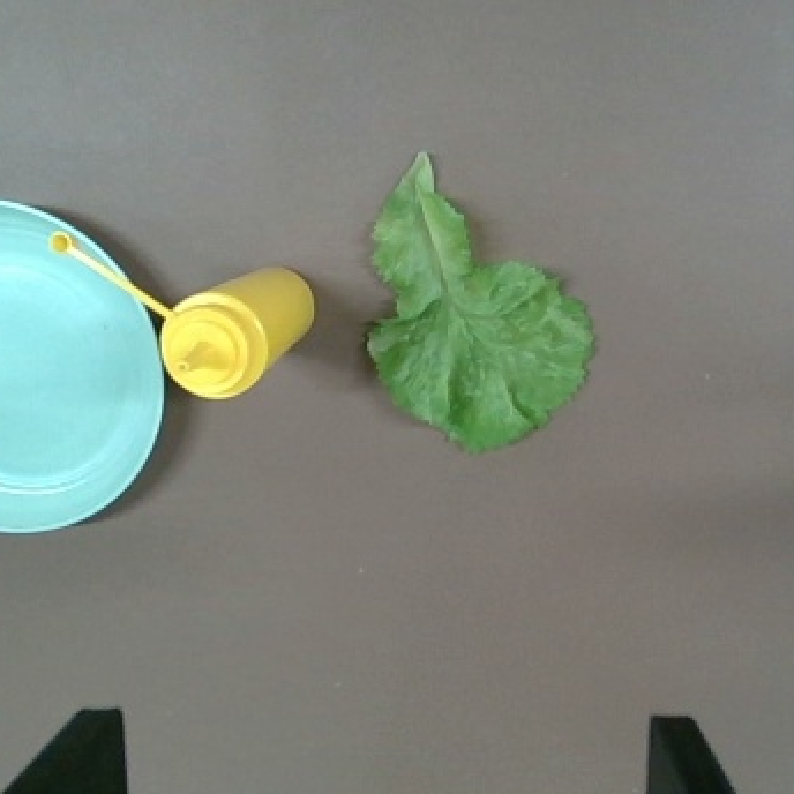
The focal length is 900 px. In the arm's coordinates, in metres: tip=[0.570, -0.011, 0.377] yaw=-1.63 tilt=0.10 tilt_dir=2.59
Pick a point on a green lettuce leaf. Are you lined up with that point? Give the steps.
Green lettuce leaf: at (481, 354)
Where the gripper would land: (458, 383)
Offset right in the picture ≈ 0.014 m
Offset up in the picture ≈ 0.018 m
Picture right, in the arm's axes = (cos(yaw), sin(yaw)) = (cos(-1.63), sin(-1.63)) = (-0.059, -0.998)
Picture up, in the arm's axes = (-sin(yaw), cos(yaw)) = (0.998, -0.059)
Move = offset right · picture right + offset up · picture up = 0.014 · (-0.059, -0.998) + 0.018 · (0.998, -0.059) = (0.017, -0.015) m
Goal = tip + move = (0.570, -0.011) + (0.017, -0.015) = (0.587, -0.026) m
Distance to move = √(0.017² + (-0.015)²) = 0.023 m
Lined up (within 0.02 m)? 0.023 ≥ 0.02, so no
